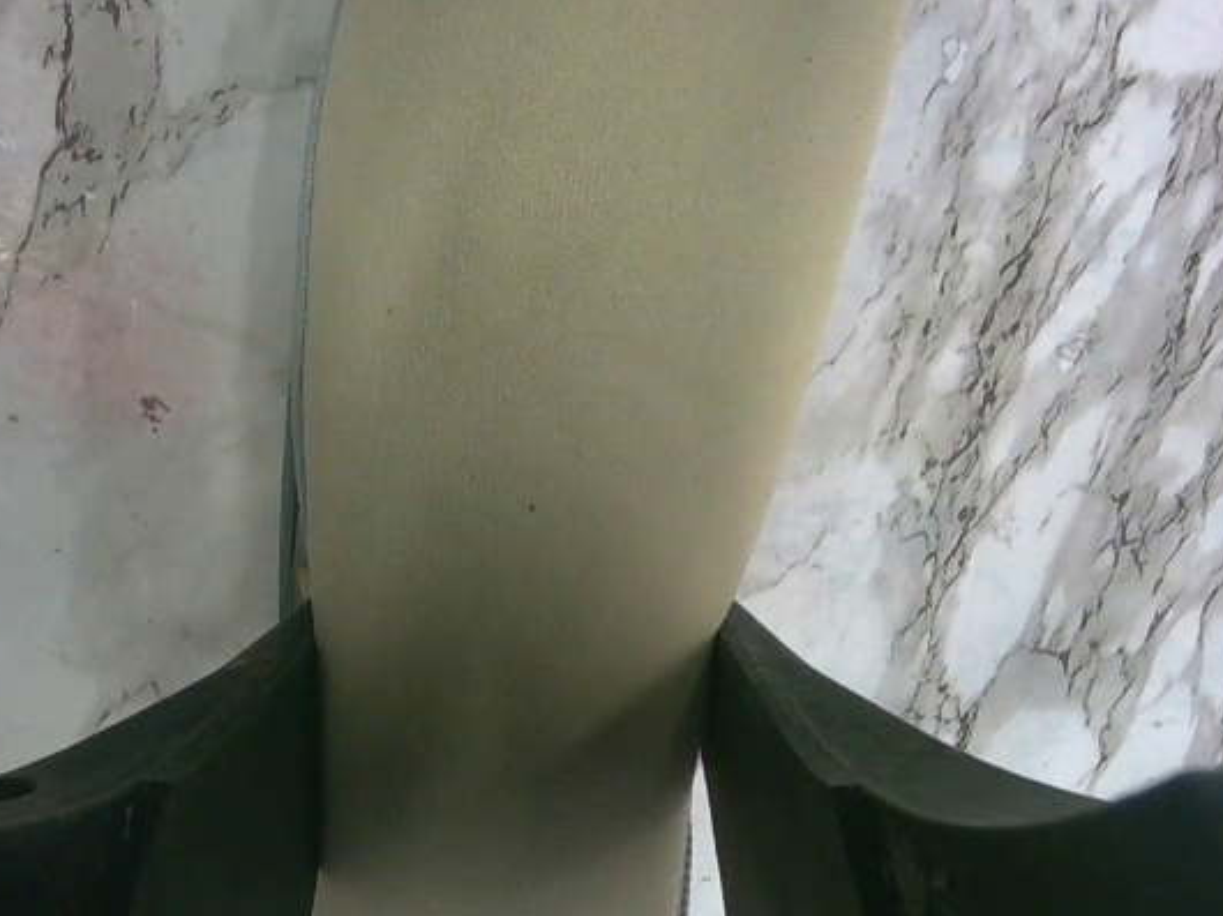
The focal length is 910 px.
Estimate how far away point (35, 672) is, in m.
0.159
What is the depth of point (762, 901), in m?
0.099
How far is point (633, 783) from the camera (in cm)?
12.4
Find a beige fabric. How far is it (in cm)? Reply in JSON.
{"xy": [596, 146], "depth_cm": 10.0}
